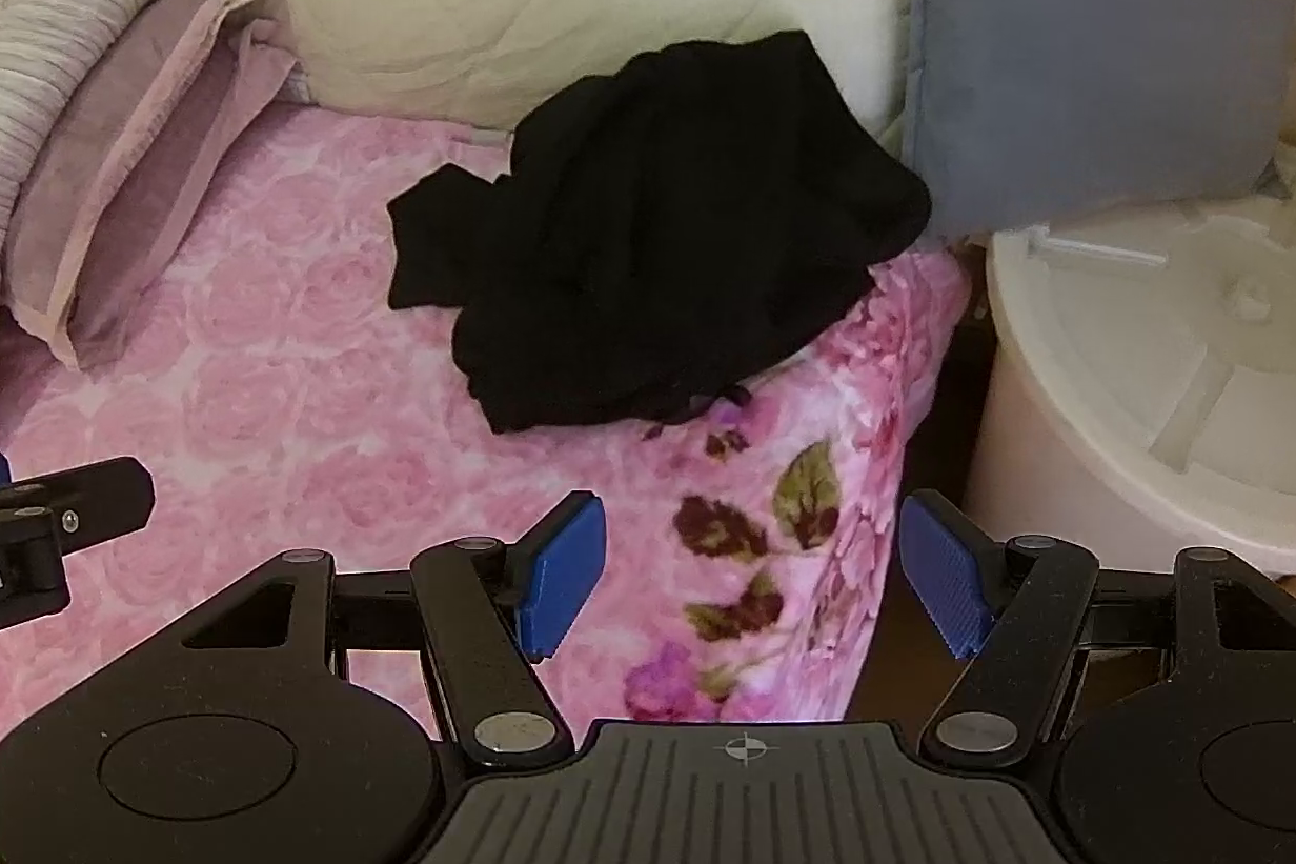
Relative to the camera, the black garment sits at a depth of 557 millimeters.
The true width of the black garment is 363 millimeters.
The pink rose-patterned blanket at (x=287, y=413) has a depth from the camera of 574 millimeters.
